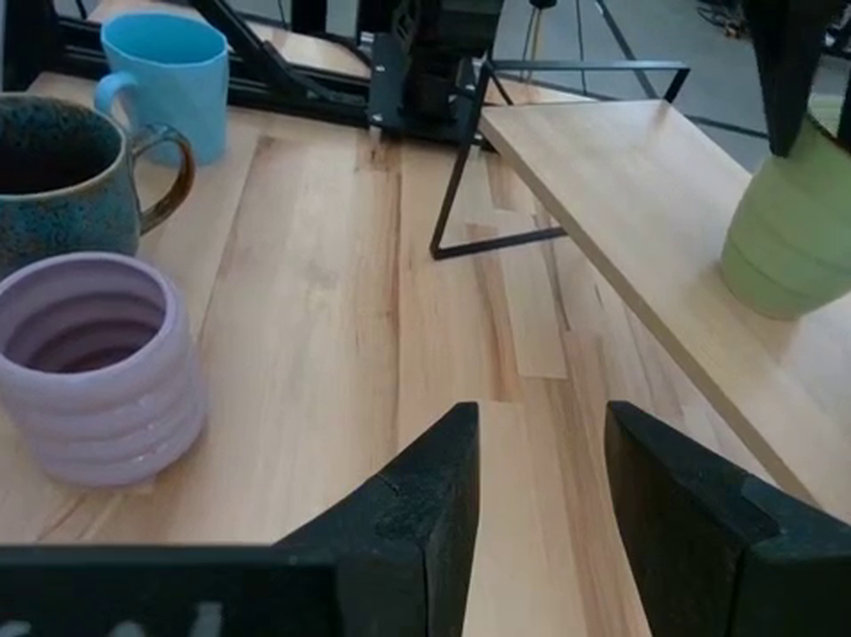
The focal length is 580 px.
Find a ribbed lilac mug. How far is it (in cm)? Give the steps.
Pixel: (77, 344)
Edge pixels: (50, 259), (88, 485)
Apparent size = √((88 - 50)² + (485 - 259)²) = 229 px
Actual size ≈ 11.7 cm
Distance from the camera = focal length × actual size / apparent size = 580 × 11.7 / 229 = 29.6 cm
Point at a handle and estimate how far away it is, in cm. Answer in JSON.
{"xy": [155, 134], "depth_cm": 37.1}
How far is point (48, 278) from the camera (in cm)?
28.1
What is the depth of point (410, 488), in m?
0.07
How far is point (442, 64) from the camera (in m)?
0.58
